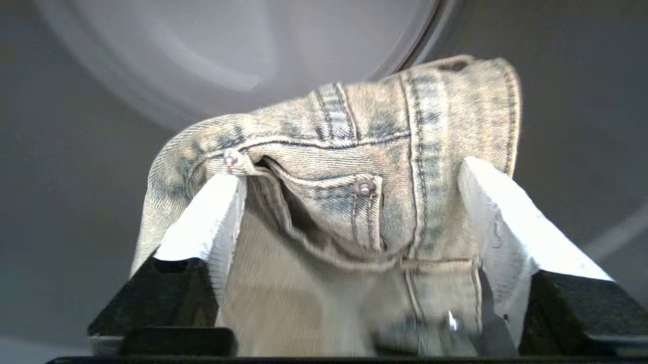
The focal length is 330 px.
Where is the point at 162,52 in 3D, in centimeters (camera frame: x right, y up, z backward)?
(-28.7, 22.9, -57.8)

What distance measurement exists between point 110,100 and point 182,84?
0.393 feet

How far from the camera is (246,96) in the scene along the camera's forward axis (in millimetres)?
620

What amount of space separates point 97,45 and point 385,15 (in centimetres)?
48.5

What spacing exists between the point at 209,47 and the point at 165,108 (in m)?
0.136

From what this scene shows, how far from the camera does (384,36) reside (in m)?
0.593

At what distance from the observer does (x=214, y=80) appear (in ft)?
1.993

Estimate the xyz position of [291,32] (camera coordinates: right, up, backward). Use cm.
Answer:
(-5.8, 26.4, -57.6)

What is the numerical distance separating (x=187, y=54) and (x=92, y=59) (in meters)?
0.146

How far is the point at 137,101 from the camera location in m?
0.569

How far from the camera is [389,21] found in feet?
1.906

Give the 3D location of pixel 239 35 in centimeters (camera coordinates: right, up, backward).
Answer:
(-14.9, 25.9, -57.4)

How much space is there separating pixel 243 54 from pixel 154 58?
15.6cm

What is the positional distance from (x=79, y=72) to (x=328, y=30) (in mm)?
409

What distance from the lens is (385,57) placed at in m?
0.611

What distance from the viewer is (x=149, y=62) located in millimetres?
578

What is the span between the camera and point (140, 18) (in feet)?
1.794

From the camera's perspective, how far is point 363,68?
616 mm
